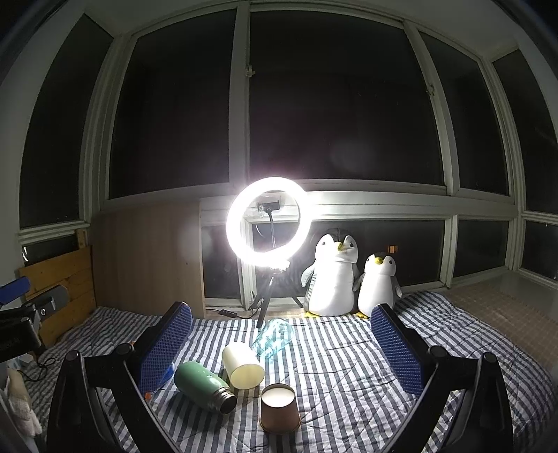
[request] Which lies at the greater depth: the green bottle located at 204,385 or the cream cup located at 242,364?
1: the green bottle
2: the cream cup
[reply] 2
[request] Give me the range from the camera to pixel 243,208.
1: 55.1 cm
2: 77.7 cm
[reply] 1
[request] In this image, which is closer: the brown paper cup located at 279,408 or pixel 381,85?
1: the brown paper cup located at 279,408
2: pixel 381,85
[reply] 1
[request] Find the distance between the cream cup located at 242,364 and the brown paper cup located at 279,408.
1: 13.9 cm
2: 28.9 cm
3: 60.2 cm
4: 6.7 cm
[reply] 1
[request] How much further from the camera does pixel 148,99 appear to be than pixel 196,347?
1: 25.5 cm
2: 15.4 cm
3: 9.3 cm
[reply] 2
